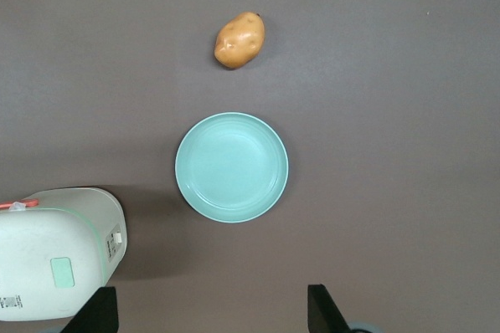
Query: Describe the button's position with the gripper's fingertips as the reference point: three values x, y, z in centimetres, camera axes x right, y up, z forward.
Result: (-22.4, -8.4, 28.0)
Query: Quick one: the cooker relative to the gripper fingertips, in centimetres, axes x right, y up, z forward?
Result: (-24.7, -6.0, 27.4)
